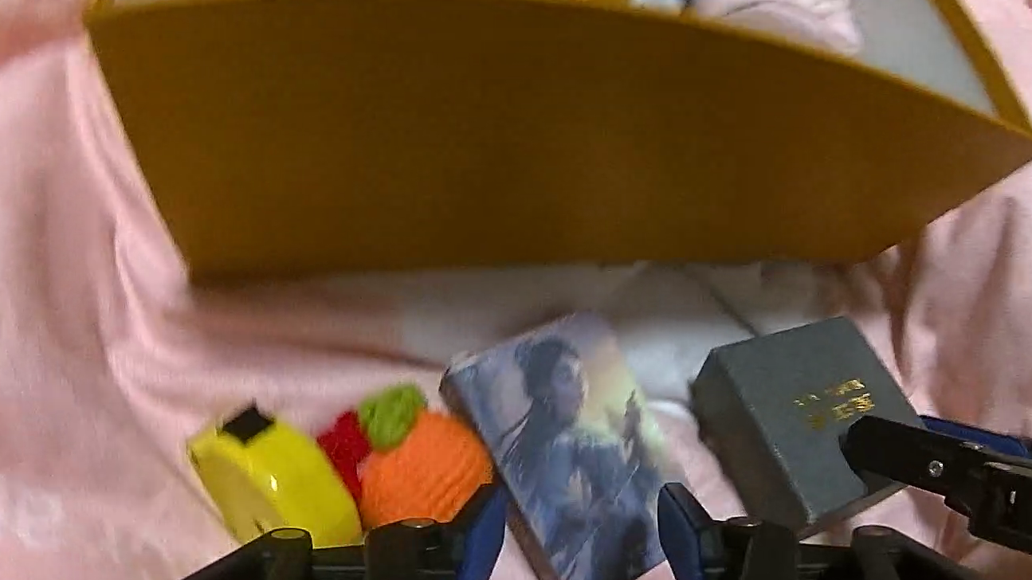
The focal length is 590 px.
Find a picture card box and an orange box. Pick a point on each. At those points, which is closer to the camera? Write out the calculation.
Picture card box: at (574, 452), depth ≈ 18.6 cm
Orange box: at (519, 142), depth ≈ 13.5 cm
Compare the depths: 13.5 < 18.6
Answer: orange box
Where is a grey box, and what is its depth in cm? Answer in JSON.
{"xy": [798, 413], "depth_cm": 19.8}
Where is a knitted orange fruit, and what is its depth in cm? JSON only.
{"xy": [422, 461], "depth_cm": 15.8}
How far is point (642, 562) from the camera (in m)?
0.19
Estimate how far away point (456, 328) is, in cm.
19.5
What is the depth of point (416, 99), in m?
0.11
